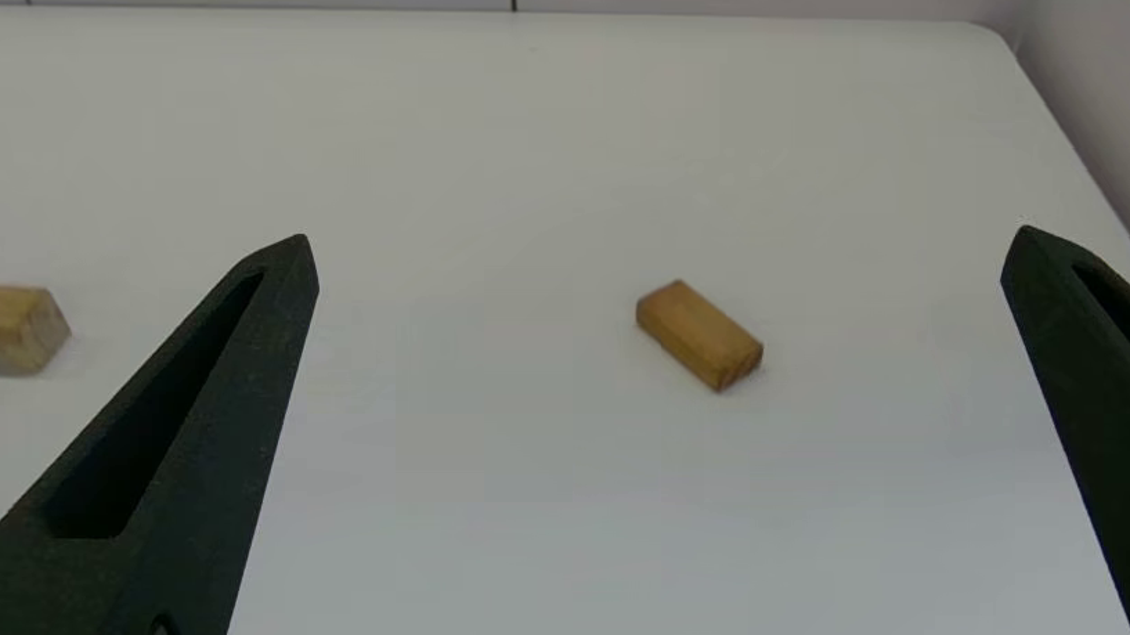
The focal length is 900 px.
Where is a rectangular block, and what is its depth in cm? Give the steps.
Position in the image: (699, 336)
Opposite edges: (650, 293), (748, 376)
Apparent span = √((748 − 650)² + (376 − 293)²) = 128 px
True span ≈ 6.2 cm
Distance = focal length × true span ÷ apparent span = 900 × 6.2 ÷ 128 = 43.6 cm
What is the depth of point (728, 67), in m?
0.63
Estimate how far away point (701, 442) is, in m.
0.38
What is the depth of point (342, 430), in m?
0.39
